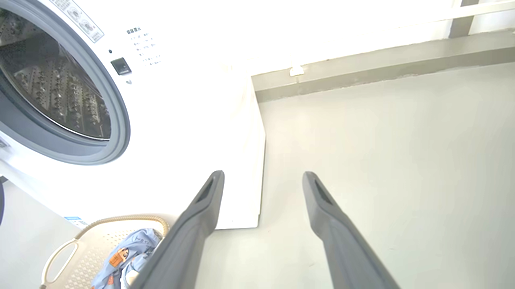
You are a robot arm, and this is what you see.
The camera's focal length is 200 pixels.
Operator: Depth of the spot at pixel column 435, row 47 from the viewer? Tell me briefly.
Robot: 34.8 inches from the camera.
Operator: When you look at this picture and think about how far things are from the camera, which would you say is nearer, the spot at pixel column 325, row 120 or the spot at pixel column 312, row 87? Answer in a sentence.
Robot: It looks like the spot at pixel column 325, row 120 is nearer.
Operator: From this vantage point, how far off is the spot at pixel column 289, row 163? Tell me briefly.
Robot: Somewhere near 27.0 inches.
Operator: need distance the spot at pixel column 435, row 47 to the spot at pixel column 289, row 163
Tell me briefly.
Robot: Straight line: 35.7 inches.
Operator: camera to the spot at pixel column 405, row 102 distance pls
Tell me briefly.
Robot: Depth: 29.9 inches.
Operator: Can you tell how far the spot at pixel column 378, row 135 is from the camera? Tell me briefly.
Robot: 26.5 inches.
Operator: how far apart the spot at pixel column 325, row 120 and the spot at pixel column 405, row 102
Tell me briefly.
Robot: Straight line: 12.5 inches.
